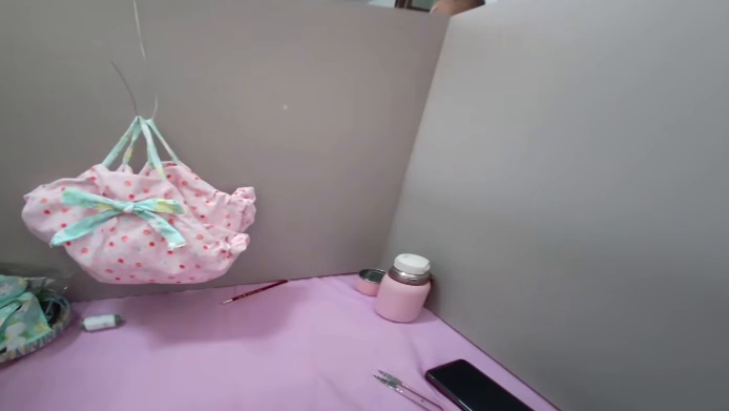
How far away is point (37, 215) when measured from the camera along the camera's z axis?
12.49 inches

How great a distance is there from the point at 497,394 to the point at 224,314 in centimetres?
42.2

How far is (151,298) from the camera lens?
20.25 inches

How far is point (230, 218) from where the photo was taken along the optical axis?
457 mm

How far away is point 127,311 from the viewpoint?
0.466 meters

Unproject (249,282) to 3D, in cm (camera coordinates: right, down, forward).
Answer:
(-23.5, 21.2, 63.2)

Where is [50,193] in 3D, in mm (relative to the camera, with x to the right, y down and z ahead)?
(-374, -25, 321)

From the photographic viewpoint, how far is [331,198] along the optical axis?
63.6cm

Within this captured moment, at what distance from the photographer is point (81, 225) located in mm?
311

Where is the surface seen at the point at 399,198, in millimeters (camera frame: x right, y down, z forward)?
(62, -15, 687)

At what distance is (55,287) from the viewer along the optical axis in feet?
1.362

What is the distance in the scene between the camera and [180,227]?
0.373 meters

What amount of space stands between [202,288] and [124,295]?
0.473 feet

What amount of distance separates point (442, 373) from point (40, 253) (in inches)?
26.24

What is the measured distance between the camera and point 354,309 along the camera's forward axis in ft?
1.942

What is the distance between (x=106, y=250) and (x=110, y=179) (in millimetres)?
116
